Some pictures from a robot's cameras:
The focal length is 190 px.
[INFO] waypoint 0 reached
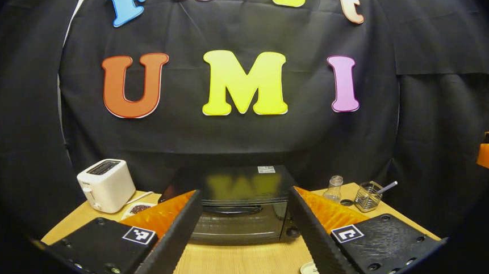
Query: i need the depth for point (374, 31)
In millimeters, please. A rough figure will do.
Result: 632 mm
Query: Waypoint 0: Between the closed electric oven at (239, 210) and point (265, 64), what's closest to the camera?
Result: the closed electric oven at (239, 210)
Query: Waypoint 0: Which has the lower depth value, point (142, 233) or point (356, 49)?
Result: point (142, 233)
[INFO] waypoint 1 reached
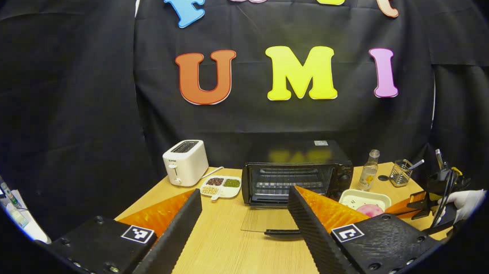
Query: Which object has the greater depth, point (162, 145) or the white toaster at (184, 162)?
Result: point (162, 145)
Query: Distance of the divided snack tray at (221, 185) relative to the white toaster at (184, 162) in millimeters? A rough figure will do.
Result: 166 mm
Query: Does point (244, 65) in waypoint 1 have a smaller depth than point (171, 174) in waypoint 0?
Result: no
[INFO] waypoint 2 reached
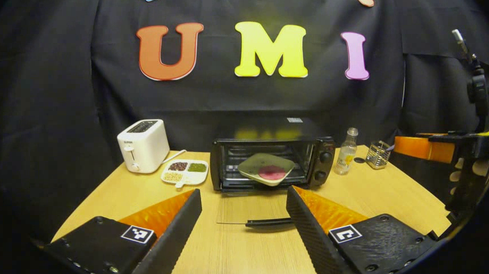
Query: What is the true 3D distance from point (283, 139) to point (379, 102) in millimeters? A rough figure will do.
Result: 773 mm
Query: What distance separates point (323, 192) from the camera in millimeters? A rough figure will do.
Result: 479 mm
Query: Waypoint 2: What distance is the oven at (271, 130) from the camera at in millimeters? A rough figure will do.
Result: 486 mm
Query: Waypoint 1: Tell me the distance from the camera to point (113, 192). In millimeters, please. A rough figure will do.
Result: 677 mm
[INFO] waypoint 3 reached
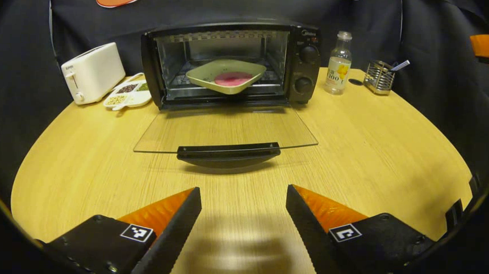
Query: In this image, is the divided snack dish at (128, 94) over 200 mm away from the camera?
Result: yes
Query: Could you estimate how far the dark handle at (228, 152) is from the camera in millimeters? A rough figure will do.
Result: 222 mm
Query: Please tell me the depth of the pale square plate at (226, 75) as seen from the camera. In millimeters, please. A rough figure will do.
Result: 362 mm
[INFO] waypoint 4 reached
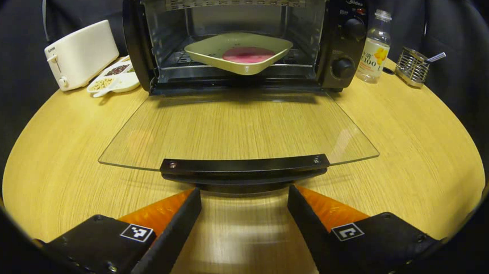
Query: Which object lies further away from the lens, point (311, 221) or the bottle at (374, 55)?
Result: the bottle at (374, 55)
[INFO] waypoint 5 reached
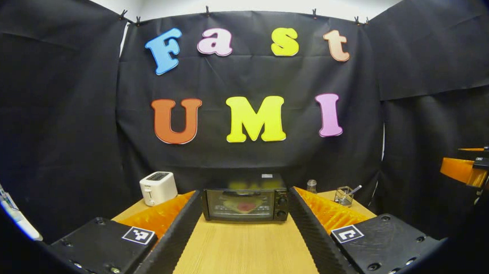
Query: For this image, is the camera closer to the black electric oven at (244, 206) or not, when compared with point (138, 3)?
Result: yes
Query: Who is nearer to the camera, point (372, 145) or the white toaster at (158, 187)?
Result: the white toaster at (158, 187)
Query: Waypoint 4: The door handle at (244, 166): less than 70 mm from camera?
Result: no
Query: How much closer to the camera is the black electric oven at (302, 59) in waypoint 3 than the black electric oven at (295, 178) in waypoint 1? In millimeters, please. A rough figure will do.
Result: 347 mm
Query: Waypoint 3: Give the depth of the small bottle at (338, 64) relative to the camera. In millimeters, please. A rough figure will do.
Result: 352 mm
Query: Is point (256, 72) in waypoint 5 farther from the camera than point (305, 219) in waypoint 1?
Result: yes
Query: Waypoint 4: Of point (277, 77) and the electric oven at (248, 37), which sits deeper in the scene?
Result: the electric oven at (248, 37)
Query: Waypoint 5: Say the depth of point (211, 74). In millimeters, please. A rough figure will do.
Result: 995 mm
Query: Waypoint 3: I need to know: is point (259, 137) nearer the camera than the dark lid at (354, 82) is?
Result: yes
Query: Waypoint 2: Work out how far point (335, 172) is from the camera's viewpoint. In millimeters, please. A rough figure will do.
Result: 565 mm
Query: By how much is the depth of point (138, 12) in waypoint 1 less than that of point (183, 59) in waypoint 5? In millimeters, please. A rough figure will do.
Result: 334 mm
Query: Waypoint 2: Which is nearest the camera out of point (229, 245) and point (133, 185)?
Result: point (229, 245)
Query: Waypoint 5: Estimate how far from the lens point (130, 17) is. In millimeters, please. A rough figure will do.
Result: 909 mm
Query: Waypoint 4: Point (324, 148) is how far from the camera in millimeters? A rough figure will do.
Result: 197 mm
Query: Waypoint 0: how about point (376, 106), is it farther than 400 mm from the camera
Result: yes
